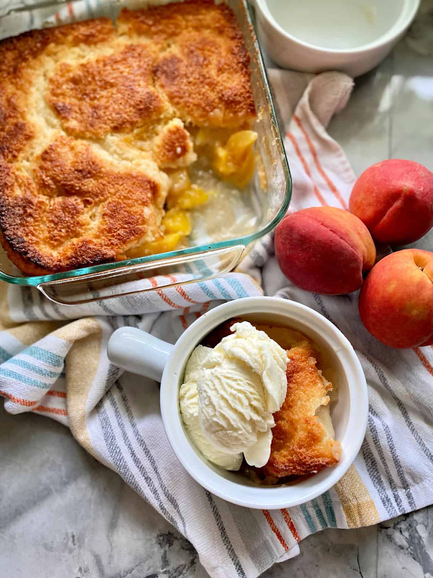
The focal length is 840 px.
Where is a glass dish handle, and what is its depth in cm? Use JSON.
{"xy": [143, 277], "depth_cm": 57.5}
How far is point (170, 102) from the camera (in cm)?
59.5
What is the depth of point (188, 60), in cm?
59.9
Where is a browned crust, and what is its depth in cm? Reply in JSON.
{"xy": [300, 421], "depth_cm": 50.7}
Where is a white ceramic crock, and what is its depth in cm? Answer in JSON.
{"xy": [173, 373], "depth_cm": 51.3}
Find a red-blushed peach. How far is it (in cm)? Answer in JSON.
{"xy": [324, 250], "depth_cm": 53.9}
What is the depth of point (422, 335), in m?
0.536
